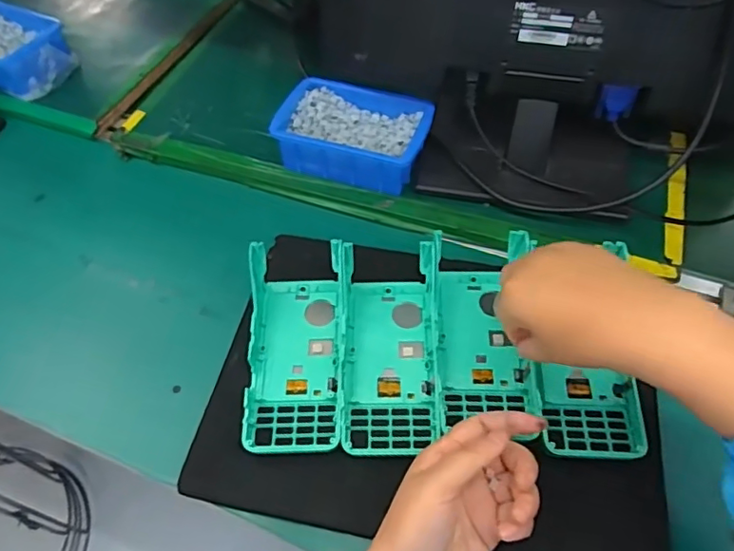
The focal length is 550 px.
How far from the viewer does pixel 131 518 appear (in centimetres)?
117.1

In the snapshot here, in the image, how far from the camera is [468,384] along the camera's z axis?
43.5cm

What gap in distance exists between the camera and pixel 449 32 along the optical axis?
47.8 cm

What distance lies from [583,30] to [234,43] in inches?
17.65

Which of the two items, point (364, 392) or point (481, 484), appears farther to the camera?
point (364, 392)

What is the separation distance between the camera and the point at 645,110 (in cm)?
48.8

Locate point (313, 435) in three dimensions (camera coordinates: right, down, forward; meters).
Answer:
(-0.041, 0.123, 0.420)

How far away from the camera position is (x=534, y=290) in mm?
329

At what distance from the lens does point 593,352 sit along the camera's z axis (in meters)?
0.310

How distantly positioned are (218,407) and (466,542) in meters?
0.213

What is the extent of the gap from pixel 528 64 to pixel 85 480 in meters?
1.150

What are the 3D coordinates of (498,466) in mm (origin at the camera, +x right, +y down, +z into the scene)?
(90, 131, 374)

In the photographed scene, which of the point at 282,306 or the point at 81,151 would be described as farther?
the point at 81,151

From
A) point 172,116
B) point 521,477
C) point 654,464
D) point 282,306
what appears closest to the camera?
point 521,477

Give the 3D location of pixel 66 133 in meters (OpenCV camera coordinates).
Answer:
(-0.362, -0.171, 0.659)

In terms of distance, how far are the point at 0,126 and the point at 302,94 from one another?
0.379m

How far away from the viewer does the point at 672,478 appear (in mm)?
430

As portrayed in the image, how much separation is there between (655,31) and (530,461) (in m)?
0.357

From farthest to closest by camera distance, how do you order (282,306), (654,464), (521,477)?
(282,306), (654,464), (521,477)

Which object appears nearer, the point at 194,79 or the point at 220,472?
the point at 220,472

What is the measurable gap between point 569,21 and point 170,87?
1.503ft

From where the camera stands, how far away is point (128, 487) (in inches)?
46.23

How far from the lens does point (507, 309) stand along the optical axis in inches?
13.99
